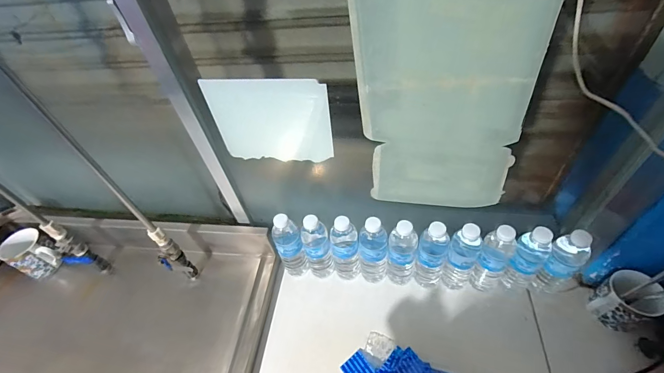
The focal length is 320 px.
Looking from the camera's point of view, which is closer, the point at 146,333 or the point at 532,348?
the point at 532,348

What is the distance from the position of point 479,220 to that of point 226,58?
65.7 centimetres

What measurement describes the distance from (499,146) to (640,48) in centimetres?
36.5

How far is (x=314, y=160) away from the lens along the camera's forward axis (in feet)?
1.95

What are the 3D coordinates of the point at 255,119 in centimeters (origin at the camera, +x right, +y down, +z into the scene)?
(-12.9, -11.3, 54.7)

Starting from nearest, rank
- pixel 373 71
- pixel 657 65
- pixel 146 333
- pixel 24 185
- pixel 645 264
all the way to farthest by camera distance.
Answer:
1. pixel 373 71
2. pixel 657 65
3. pixel 645 264
4. pixel 146 333
5. pixel 24 185

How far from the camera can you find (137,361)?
2.248 ft

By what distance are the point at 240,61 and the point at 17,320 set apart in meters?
0.81

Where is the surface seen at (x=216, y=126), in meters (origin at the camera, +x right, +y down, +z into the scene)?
(-0.204, -0.106, 0.574)

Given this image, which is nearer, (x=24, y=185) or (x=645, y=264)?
(x=645, y=264)

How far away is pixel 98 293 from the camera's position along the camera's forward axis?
785 millimetres

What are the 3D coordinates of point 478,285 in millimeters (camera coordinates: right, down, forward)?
(328, 222, 727)

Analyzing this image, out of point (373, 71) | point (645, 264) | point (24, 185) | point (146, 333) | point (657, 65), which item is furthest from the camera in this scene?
point (24, 185)

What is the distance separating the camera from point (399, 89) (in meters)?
0.46

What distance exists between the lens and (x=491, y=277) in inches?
28.36

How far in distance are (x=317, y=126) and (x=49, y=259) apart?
0.78m

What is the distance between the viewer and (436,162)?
560mm

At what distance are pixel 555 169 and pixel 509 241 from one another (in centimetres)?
40.0

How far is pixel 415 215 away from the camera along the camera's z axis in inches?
28.06

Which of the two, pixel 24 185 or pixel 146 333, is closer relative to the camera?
pixel 146 333

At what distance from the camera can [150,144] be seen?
2.833 ft

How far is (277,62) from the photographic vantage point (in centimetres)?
72.5

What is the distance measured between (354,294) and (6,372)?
77.2 cm
